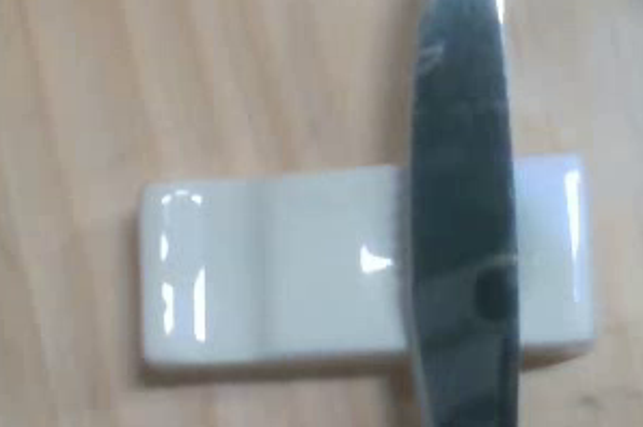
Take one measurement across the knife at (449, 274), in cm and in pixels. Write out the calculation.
True size: about 1.7 cm
Endpoints: (406, 276), (516, 273)
Apparent size = sqrt((516 - 406)^2 + (276 - 273)^2) = 110 px
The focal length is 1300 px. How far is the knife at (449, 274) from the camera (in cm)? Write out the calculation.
Distance = focal length * true size / apparent size = 1300 * 1.7 / 110 = 20.1 cm
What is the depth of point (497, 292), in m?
0.201
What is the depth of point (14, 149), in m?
0.243
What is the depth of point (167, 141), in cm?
23.7
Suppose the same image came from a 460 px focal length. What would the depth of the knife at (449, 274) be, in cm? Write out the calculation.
Distance = focal length * true size / apparent size = 460 * 1.7 / 110 = 7.1 cm
